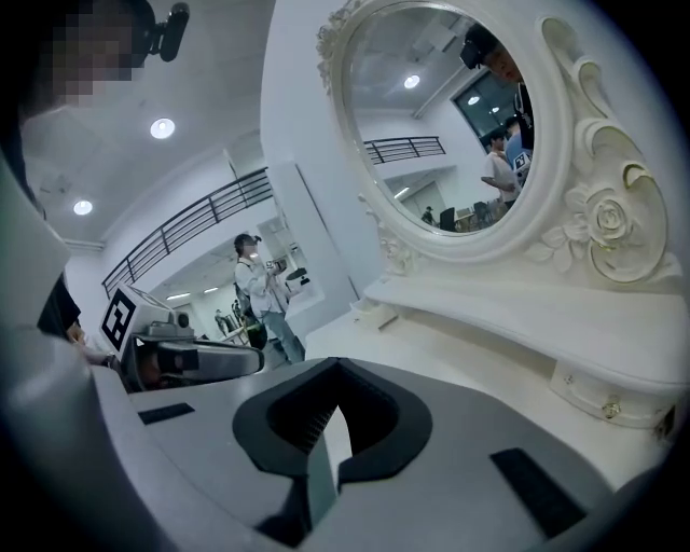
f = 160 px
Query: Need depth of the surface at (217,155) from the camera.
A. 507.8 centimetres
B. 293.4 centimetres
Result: B. 293.4 centimetres
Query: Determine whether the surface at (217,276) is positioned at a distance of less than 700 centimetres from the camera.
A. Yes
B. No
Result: A. Yes
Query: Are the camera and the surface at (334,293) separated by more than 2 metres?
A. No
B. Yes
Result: A. No
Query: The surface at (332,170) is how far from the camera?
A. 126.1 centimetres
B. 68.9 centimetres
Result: B. 68.9 centimetres
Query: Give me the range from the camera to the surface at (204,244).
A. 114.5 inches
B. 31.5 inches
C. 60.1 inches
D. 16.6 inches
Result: A. 114.5 inches
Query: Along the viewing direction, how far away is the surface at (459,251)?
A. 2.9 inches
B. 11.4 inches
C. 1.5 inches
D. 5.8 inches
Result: B. 11.4 inches
